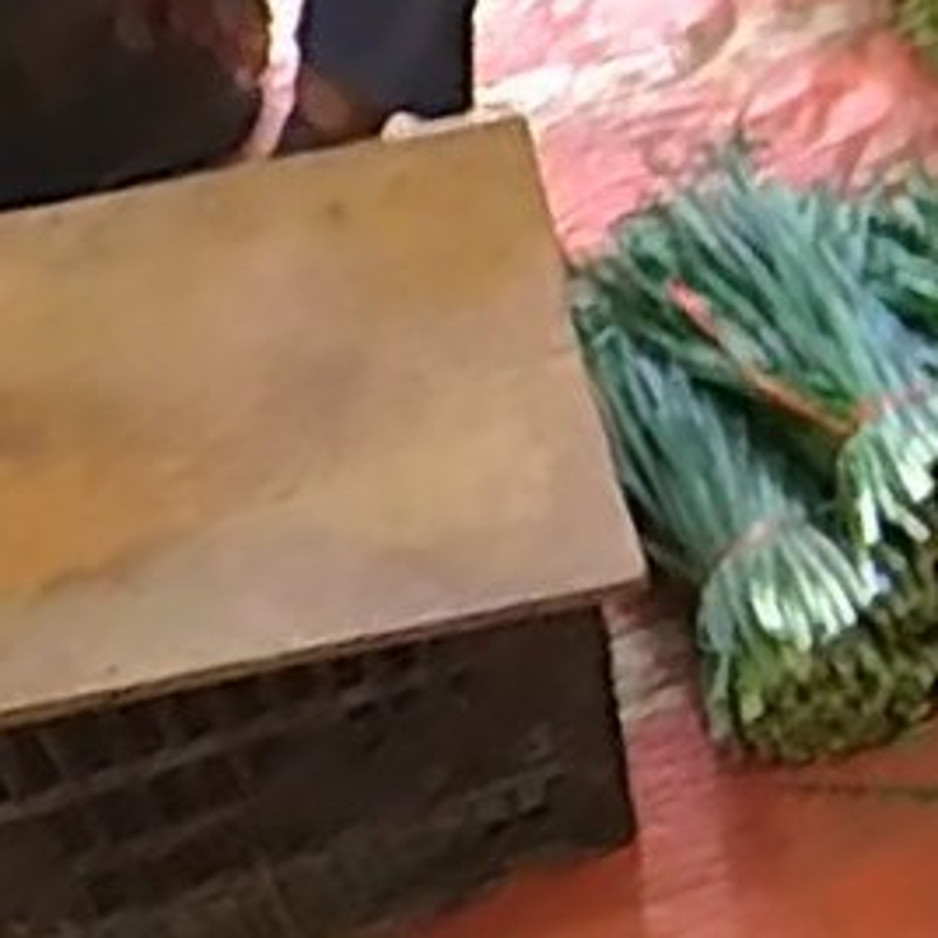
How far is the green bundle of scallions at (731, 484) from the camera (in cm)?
128.3
